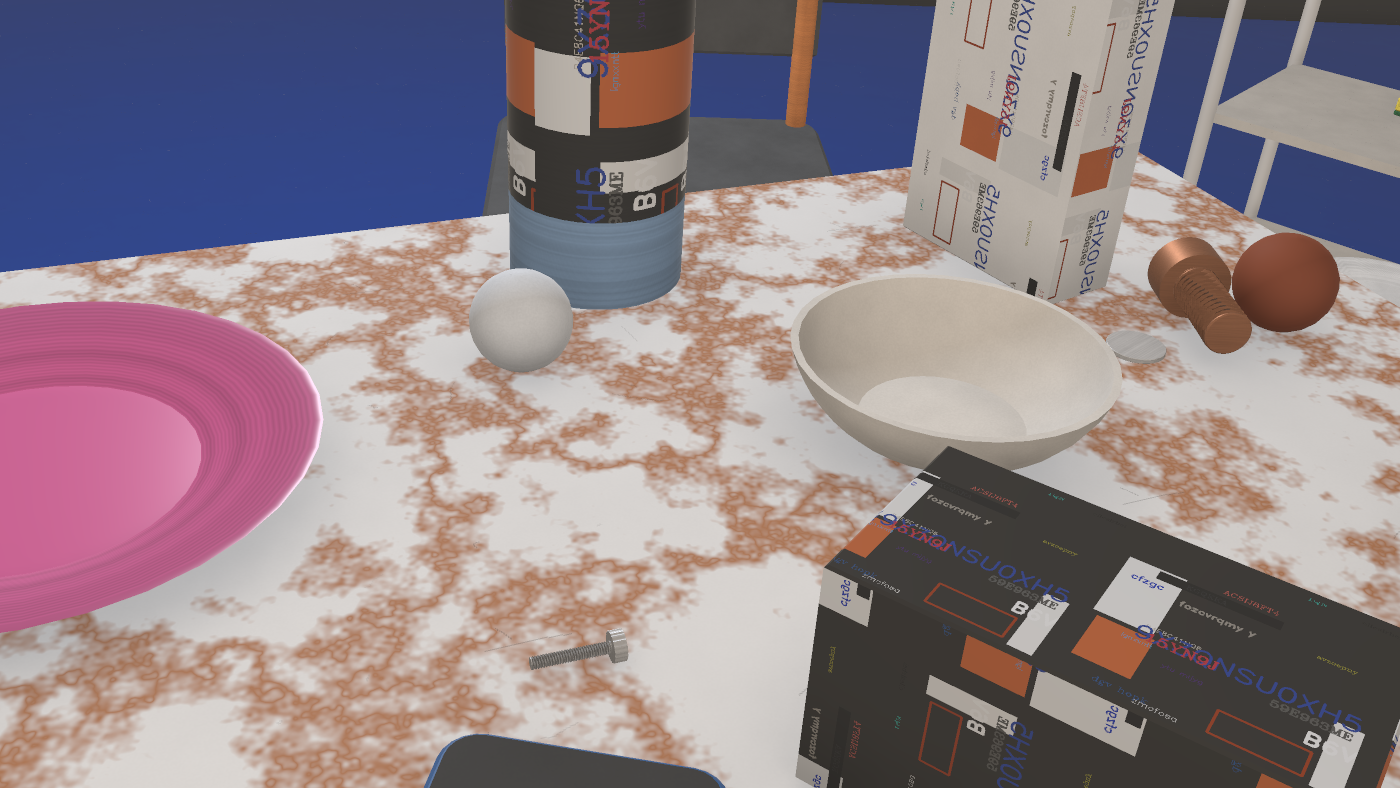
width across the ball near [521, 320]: 3.8 centimeters
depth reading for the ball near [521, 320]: 50.8 centimeters
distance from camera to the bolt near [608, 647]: 39.7 centimeters
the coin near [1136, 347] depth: 57.5 centimeters
